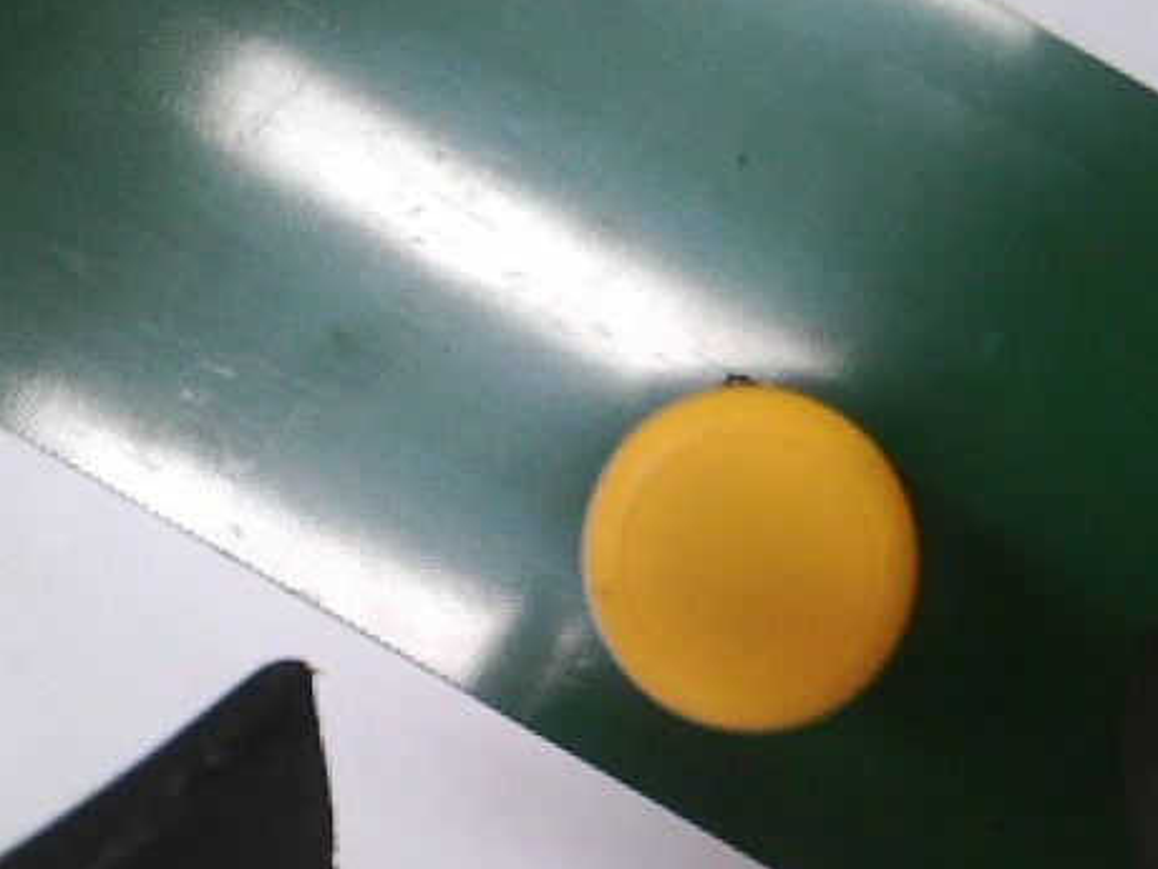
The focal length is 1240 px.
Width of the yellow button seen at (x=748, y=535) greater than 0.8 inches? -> Yes
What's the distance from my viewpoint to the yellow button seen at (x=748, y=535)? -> Depth: 5.9 inches.
